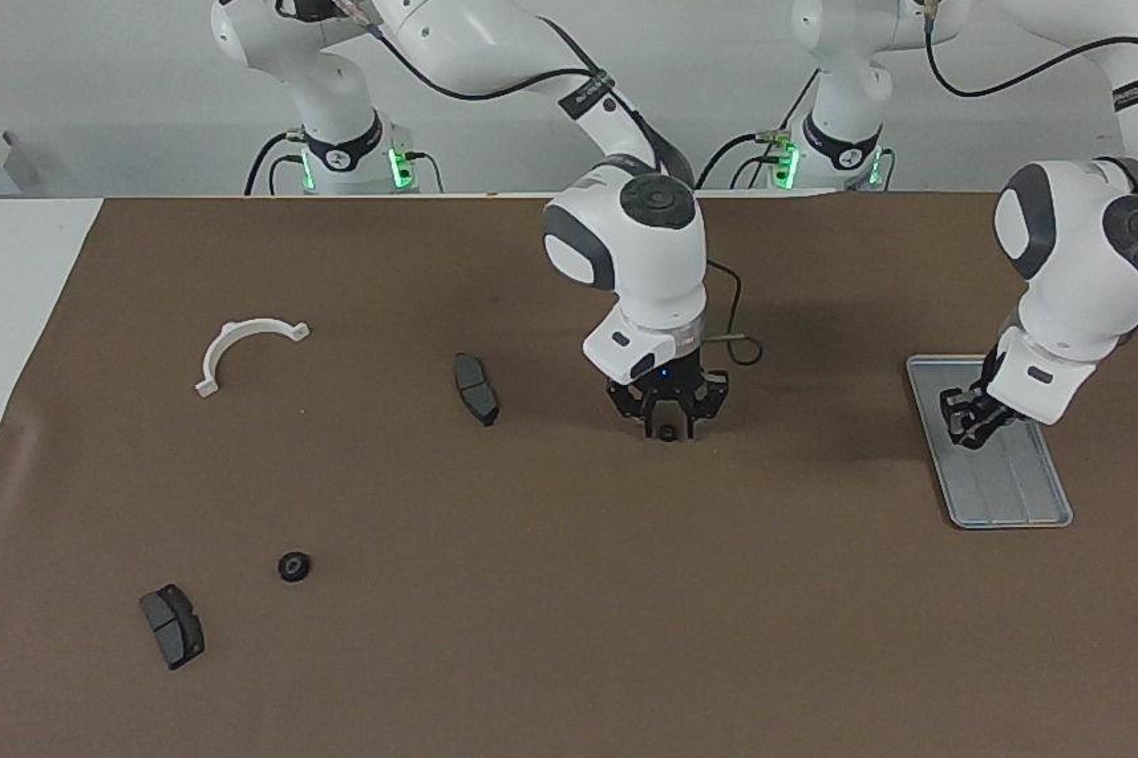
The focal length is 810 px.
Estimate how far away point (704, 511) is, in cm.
94.2
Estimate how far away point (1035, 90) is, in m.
1.911
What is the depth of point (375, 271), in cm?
114.8
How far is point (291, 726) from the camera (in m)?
0.797
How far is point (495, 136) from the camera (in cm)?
194.2
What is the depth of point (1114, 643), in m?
0.864
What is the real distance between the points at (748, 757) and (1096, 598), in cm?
43.0
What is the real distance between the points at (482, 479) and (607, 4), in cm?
114.0
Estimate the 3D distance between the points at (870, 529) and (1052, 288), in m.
0.356
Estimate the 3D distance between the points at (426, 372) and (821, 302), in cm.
54.5
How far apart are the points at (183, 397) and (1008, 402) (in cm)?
93.4
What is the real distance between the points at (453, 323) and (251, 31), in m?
0.463
